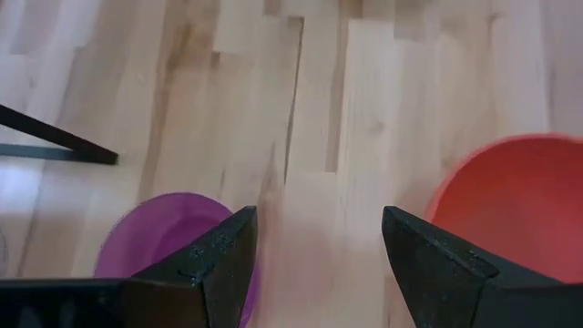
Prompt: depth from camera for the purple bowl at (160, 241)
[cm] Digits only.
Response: 25.0

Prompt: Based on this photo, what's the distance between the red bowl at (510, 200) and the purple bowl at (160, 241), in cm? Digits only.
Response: 28.7

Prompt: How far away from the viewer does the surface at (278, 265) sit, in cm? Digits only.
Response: 24.2

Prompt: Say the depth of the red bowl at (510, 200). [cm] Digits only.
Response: 23.1

